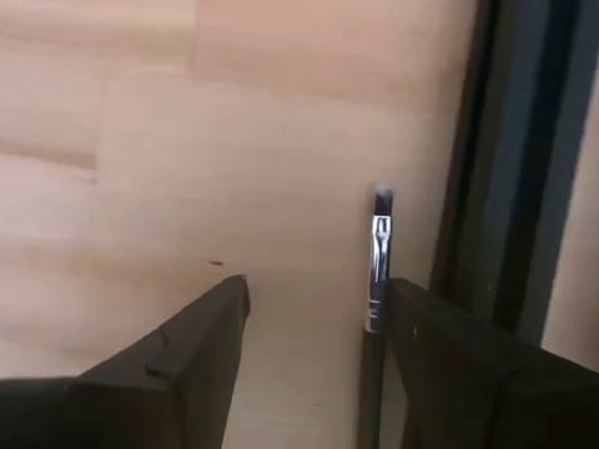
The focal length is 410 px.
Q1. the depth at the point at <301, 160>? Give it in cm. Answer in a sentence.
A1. Looking through the camera, the point at <301, 160> is about 10.0 centimeters away.

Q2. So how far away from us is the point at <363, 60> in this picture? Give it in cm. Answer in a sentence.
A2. The distance from the camera to the point at <363, 60> is 9.8 centimeters.

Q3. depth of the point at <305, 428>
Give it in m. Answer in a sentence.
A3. The point at <305, 428> has a depth from the camera of 0.111 meters.

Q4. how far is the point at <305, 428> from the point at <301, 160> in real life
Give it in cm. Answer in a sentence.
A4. distance from the point at <301, 160> to the point at <305, 428> is roughly 7.3 centimeters

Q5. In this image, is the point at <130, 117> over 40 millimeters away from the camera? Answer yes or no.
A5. Yes.

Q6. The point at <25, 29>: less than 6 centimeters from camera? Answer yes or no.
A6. No.

